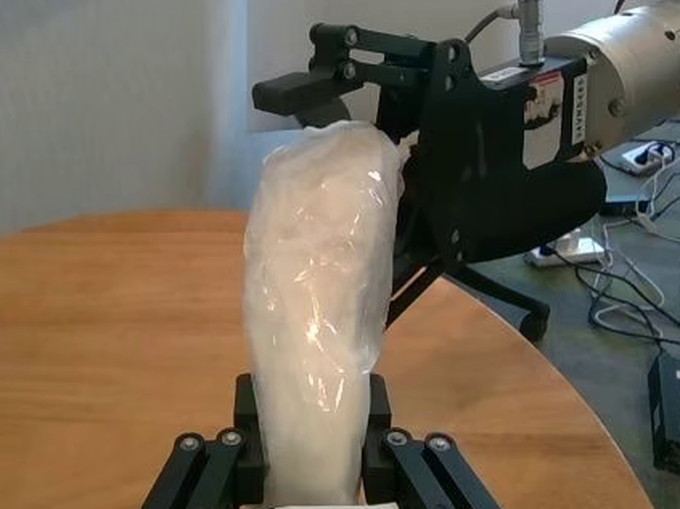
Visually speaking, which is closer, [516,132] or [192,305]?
[516,132]

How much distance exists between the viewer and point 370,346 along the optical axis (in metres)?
0.17

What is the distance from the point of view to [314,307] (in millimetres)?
161

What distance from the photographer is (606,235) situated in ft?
6.09

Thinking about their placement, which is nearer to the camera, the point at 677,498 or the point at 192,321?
the point at 192,321

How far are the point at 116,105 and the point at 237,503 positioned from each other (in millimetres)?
782

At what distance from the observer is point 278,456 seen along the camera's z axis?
14.6cm

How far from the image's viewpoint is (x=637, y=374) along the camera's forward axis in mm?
1446

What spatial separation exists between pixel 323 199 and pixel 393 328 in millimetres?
291

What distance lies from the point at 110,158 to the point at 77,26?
19.0 cm

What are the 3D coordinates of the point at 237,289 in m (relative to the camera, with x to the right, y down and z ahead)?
(-0.080, 0.027, 0.485)

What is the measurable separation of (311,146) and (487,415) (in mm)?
265

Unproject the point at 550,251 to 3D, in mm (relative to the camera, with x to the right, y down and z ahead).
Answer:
(545, -11, 1719)

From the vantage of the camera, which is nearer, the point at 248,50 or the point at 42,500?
the point at 42,500

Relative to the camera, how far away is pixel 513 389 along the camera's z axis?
42.0 centimetres

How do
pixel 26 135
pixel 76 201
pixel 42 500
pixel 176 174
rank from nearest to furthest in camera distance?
pixel 42 500 < pixel 26 135 < pixel 76 201 < pixel 176 174

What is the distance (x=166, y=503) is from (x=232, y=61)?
1176 mm

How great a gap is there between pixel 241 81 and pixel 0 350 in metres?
0.95

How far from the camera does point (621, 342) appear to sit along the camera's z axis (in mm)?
1516

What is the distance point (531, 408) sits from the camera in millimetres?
410

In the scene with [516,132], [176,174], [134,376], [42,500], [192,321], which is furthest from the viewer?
[176,174]

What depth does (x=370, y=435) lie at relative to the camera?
0.15 meters

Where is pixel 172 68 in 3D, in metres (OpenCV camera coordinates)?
(-0.264, -0.295, 0.961)
